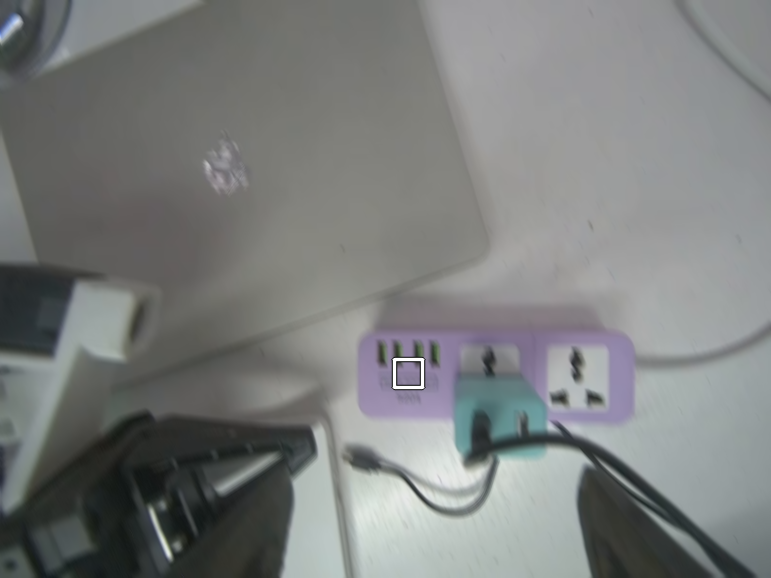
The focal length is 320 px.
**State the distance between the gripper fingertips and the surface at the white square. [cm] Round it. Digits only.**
9

